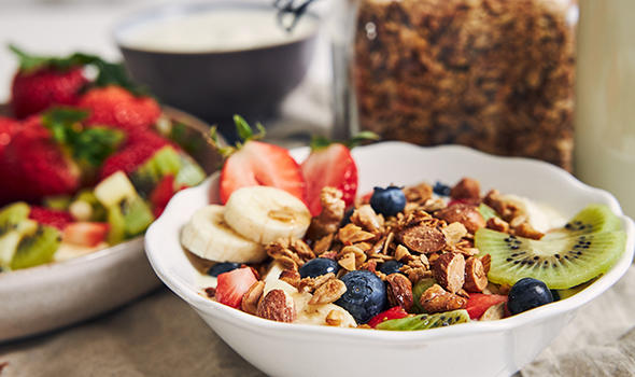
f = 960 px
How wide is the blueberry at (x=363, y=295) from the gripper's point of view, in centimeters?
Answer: Close to 1.5 cm.
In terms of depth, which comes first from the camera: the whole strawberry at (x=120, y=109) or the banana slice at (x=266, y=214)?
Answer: Closer: the banana slice
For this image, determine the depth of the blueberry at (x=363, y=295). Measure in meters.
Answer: About 0.286 m from the camera.
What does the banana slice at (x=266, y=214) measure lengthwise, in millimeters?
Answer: around 29 mm
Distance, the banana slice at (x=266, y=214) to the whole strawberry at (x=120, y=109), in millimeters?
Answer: It comes to 146 mm.
